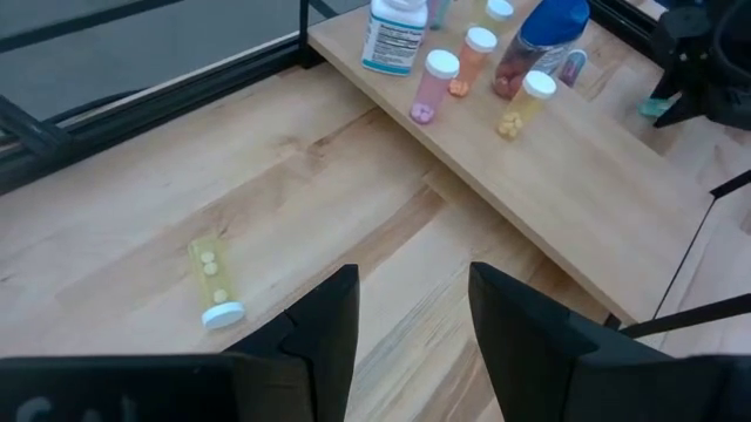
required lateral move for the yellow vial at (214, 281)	left
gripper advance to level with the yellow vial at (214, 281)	0.148 m
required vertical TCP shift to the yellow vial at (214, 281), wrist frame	0.086 m down
